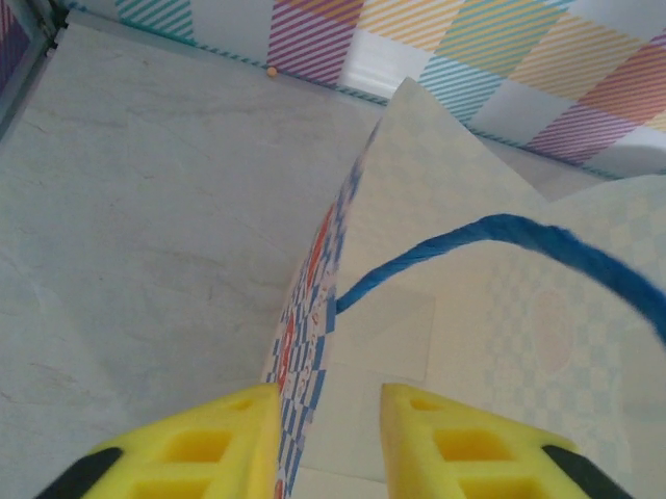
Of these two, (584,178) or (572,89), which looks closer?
(572,89)

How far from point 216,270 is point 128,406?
5.52 inches

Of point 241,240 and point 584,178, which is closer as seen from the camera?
point 241,240

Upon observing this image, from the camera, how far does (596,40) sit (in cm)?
38.6

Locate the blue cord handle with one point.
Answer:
(500, 235)

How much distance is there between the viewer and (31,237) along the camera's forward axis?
1.217ft

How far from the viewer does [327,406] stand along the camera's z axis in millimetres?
382

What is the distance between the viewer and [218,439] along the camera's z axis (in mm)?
70

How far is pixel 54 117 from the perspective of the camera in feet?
1.338

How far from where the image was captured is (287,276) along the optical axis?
1.349 ft

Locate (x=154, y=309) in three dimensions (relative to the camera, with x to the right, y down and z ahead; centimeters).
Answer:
(-15.9, 5.4, 37.5)

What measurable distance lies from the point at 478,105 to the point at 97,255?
0.450 metres

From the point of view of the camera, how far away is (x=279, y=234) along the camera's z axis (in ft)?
1.385

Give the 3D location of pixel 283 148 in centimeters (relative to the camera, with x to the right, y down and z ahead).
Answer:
(-4.8, -11.4, 45.3)

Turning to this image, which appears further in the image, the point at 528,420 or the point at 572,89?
the point at 572,89

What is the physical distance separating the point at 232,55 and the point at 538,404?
47.3 cm

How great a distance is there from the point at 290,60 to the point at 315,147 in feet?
0.370

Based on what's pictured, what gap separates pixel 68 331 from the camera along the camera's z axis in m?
0.355
